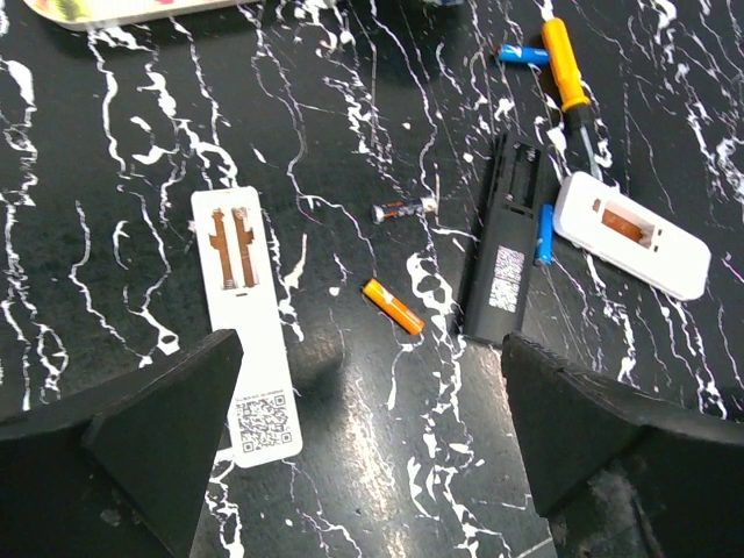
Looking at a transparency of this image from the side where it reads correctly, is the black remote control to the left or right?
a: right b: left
a
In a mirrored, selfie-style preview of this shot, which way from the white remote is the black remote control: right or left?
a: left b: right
b
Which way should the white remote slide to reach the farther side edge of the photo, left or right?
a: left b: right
a
